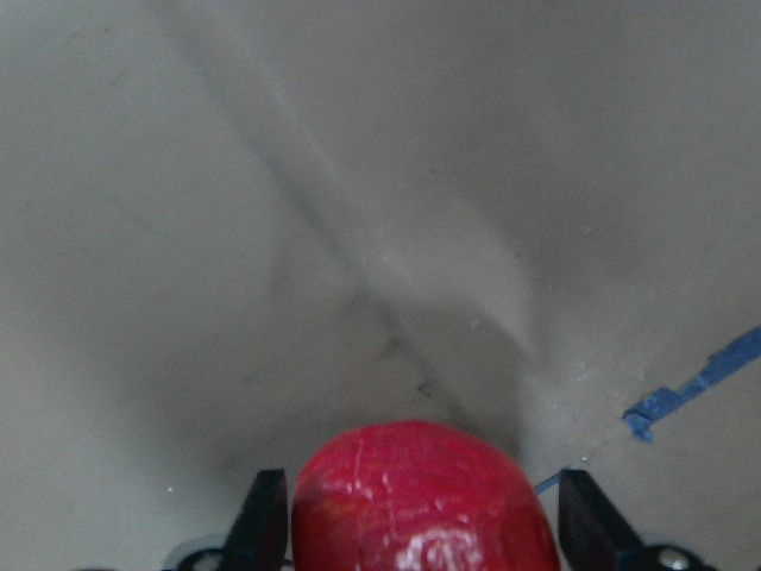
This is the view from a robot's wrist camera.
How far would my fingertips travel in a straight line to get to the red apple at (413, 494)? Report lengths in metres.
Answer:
Something like 0.012 metres.
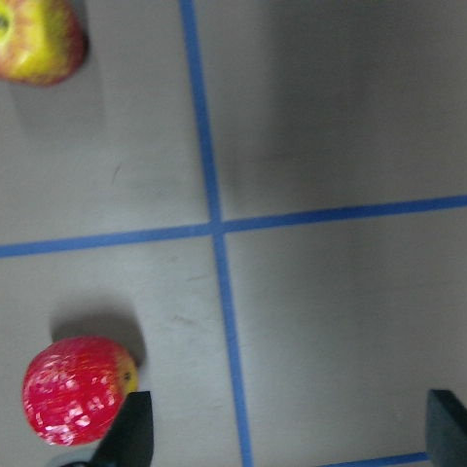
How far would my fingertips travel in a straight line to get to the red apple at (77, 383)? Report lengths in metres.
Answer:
Something like 0.224 metres.
